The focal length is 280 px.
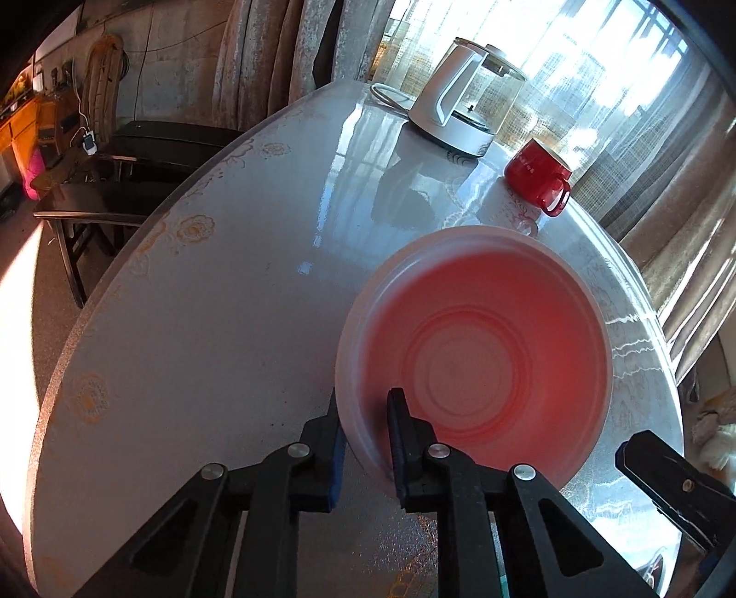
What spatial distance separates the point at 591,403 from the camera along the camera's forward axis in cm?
9.5

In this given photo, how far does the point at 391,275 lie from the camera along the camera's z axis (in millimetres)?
112

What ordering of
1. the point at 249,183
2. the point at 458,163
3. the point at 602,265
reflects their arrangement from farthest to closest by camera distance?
1. the point at 602,265
2. the point at 458,163
3. the point at 249,183

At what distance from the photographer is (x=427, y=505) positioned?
6.5cm

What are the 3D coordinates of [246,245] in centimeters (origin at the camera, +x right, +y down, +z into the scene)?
(-7.3, -4.6, 15.9)

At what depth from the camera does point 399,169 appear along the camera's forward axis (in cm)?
25.7

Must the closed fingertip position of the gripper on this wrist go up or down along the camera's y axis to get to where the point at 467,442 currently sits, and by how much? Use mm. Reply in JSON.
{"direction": "down", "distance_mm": 27}

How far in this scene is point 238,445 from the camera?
10.9cm

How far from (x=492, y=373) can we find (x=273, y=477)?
4.67 inches

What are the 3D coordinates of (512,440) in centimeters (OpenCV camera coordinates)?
(7.4, 6.1, 12.0)

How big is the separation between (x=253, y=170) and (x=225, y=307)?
130 millimetres

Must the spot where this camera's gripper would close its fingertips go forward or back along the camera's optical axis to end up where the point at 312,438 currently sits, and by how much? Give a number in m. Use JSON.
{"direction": "back", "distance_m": 0.048}

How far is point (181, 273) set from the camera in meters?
0.137

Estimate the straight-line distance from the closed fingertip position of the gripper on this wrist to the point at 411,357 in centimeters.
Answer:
3.0

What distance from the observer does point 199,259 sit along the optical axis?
144 millimetres

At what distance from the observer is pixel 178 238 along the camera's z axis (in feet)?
0.479

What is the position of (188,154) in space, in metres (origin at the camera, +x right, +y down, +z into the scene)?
(-0.569, -0.535, 0.658)

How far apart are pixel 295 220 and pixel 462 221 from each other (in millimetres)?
155

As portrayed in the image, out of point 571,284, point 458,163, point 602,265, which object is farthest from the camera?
point 602,265

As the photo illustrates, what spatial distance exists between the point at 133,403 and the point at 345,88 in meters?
0.521

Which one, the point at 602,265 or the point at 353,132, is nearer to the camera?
the point at 353,132

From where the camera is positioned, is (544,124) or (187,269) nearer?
(187,269)

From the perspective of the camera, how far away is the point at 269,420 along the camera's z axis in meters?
0.119

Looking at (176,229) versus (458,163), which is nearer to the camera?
(176,229)

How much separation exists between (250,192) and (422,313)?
152 mm

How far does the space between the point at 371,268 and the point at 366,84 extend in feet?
1.618

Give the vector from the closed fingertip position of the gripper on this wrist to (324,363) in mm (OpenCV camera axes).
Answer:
(-21, -13, 10)
